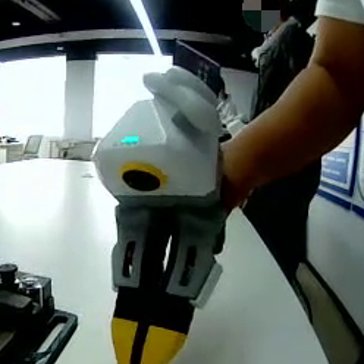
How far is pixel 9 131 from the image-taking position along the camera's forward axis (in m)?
5.332

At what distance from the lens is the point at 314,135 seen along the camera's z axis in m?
0.287

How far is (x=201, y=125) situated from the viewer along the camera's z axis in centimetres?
18.2

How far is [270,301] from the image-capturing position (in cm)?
39.0

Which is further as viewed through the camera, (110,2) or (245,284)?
(110,2)

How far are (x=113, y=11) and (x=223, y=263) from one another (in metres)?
4.732

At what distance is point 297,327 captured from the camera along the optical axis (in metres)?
0.331

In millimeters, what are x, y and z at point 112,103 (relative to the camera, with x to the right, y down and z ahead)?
(-1146, -1409, 5309)

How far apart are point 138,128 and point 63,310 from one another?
0.214 meters

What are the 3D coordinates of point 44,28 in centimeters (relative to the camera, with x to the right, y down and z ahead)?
(-198.9, -267.2, 439.6)

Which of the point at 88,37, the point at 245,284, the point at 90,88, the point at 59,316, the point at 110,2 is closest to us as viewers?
the point at 59,316

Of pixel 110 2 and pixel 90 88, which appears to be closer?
pixel 110 2

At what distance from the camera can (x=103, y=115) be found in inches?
209.15

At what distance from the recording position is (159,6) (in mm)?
4046

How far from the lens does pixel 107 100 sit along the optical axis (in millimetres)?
5299

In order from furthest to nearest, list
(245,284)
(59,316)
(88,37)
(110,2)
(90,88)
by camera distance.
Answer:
1. (90,88)
2. (88,37)
3. (110,2)
4. (245,284)
5. (59,316)

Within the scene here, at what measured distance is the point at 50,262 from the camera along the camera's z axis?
1.283ft

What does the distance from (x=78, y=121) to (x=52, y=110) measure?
59.1 cm

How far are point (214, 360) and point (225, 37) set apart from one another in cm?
501.1

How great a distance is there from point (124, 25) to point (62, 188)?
14.454 feet

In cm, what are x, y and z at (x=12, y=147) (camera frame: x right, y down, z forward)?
(-284.6, -70.1, 479.5)

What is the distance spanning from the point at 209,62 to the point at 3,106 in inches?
189.30

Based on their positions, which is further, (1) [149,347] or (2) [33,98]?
(2) [33,98]
